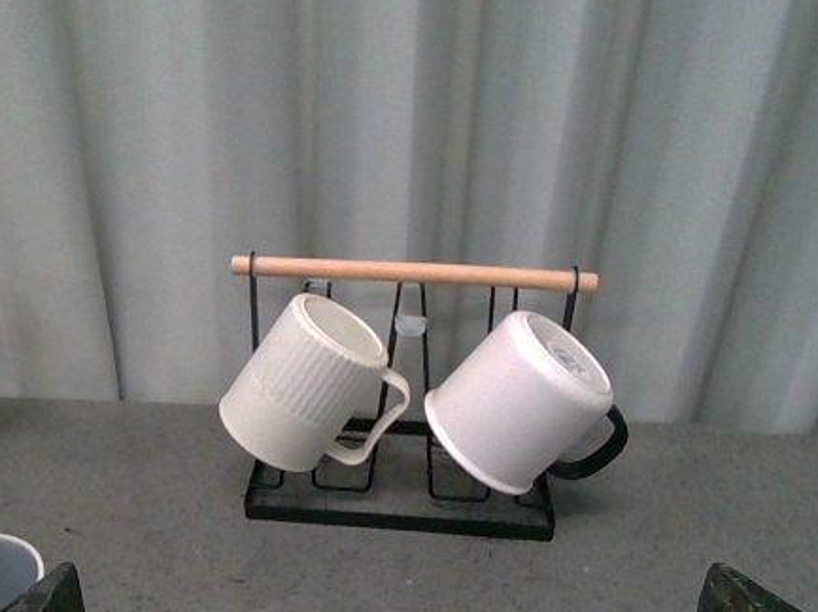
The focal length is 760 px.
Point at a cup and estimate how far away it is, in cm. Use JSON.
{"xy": [299, 388], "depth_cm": 47.7}
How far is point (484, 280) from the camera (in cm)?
50.9
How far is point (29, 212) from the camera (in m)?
0.606
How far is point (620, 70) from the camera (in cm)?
57.2
